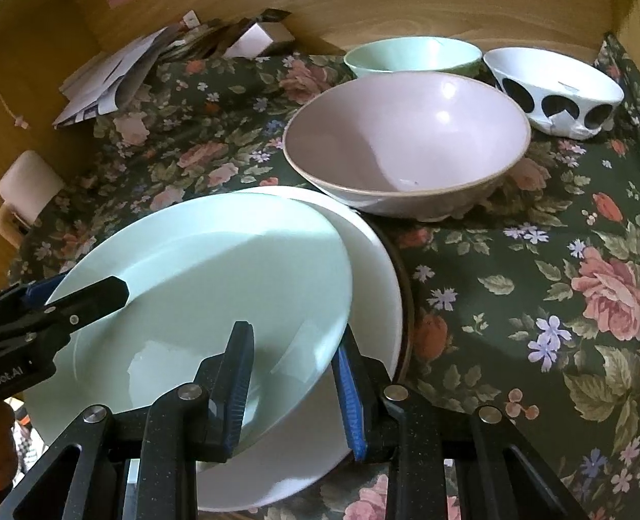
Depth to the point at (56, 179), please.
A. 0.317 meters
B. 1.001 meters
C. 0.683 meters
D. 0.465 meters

A

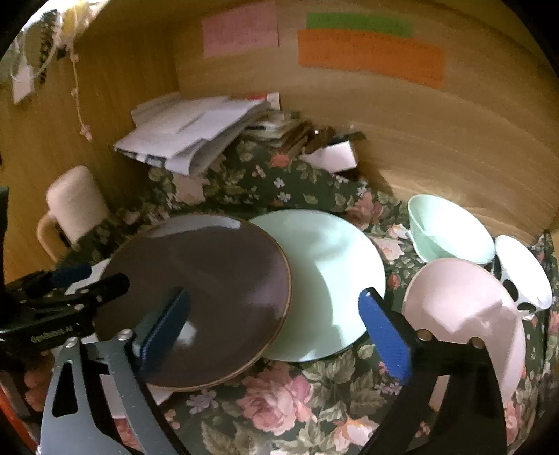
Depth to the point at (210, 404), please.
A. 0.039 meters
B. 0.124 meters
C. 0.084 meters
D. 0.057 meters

B

